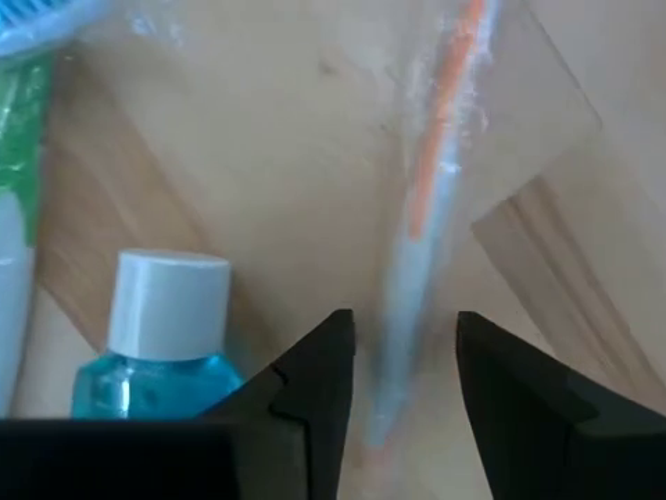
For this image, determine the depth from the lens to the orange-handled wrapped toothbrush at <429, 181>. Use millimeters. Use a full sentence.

In this image, the depth of the orange-handled wrapped toothbrush at <429, 181> is roughly 108 millimeters.

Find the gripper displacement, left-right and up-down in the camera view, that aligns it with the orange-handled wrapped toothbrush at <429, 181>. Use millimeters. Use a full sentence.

The sideways and vertical offset from the gripper's axis to the orange-handled wrapped toothbrush at <429, 181> is 5 millimeters to the right and 33 millimeters up.

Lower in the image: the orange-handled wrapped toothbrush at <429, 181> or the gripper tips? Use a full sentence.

The gripper tips are lower in the image.

